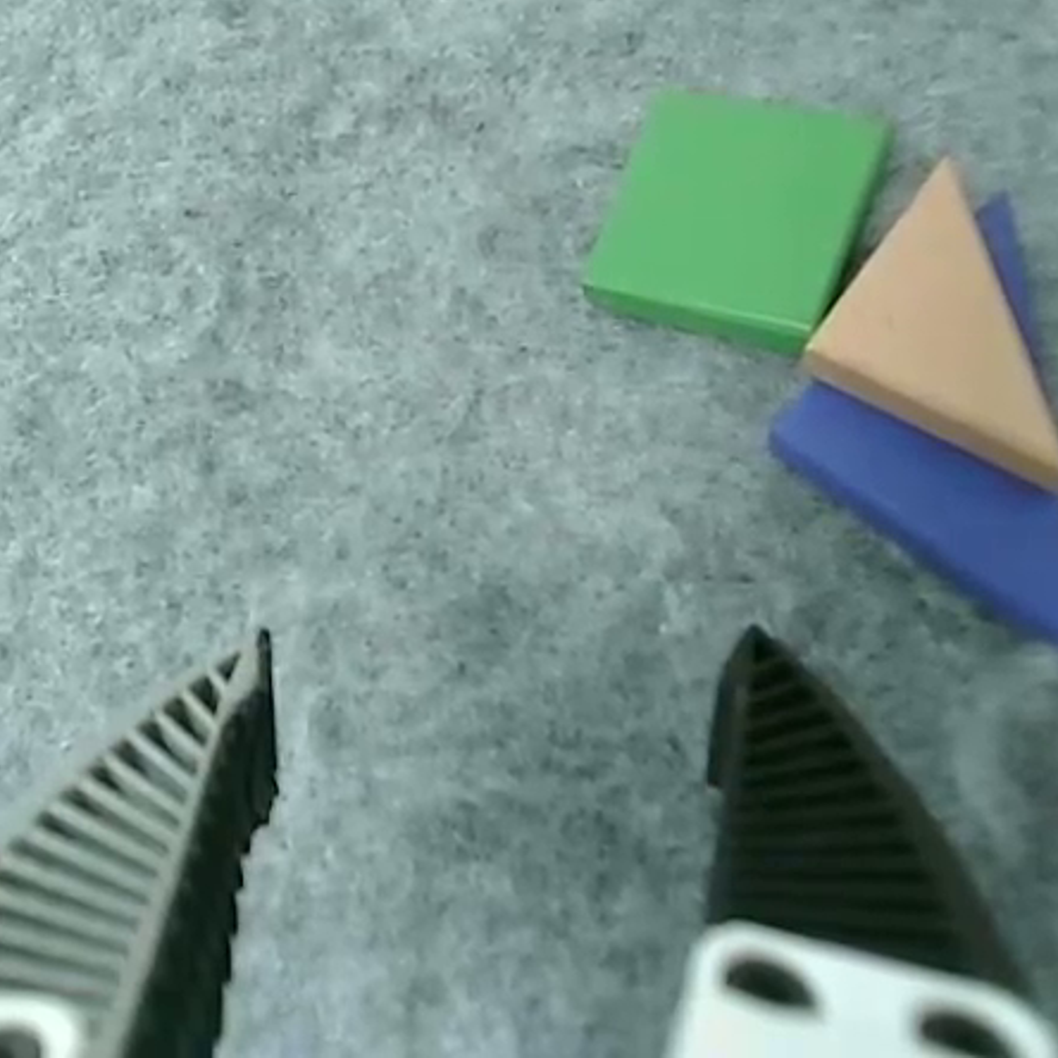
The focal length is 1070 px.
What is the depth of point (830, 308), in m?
0.158
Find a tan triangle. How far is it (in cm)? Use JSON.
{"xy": [920, 341], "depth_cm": 14.2}
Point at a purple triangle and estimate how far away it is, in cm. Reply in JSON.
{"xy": [999, 534], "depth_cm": 13.8}
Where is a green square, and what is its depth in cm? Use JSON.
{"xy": [735, 218], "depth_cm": 16.3}
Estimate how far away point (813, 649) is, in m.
0.146
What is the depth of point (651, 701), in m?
0.149
